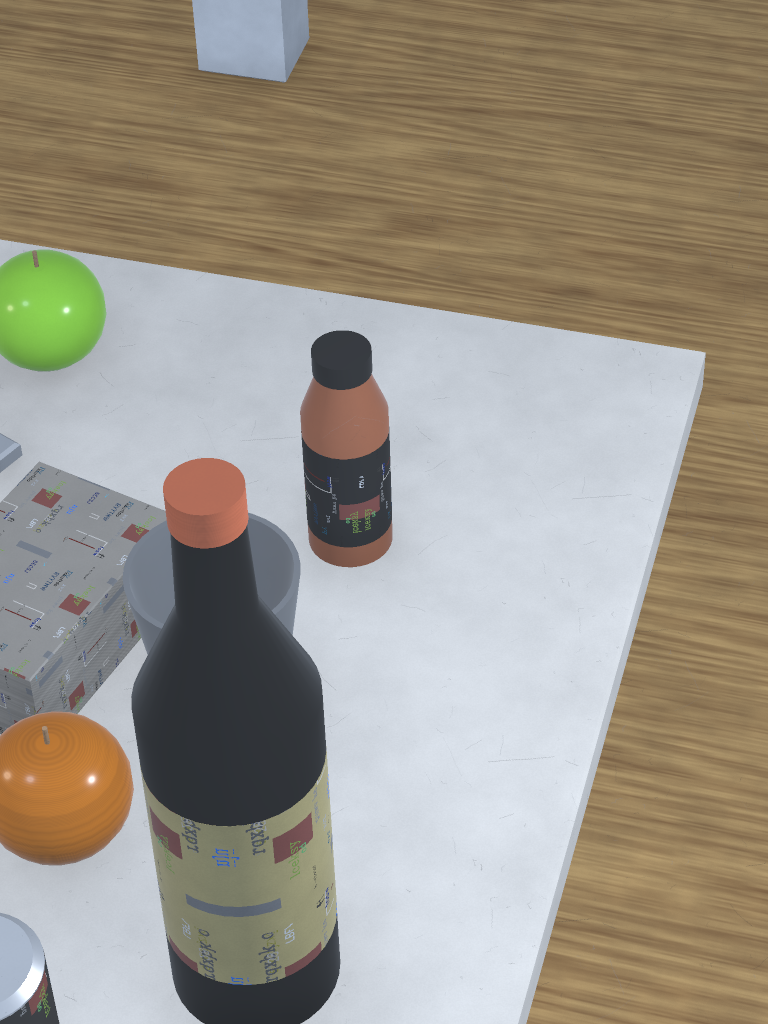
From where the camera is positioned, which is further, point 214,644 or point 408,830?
point 408,830

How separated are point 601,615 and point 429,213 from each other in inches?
59.96

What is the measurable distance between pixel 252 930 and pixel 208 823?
7.3cm

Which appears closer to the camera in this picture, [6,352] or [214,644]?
[214,644]

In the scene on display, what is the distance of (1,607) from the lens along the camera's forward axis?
3.835 feet

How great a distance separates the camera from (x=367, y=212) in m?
2.71

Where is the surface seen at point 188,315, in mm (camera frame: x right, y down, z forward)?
(-115, -115, 1407)

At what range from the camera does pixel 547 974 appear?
197.5 centimetres

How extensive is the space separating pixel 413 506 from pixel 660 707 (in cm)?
93.5

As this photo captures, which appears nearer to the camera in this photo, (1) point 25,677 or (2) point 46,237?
(1) point 25,677

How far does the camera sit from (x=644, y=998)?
6.419 feet

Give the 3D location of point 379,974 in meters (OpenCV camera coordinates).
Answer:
(-0.002, 0.208, 1.078)

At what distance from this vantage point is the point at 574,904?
2025mm

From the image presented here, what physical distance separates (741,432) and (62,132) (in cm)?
91.7

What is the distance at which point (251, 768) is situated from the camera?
0.93 m

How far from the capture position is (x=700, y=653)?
2.22 meters

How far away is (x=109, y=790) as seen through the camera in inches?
43.06

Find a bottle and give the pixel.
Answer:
[235,775]
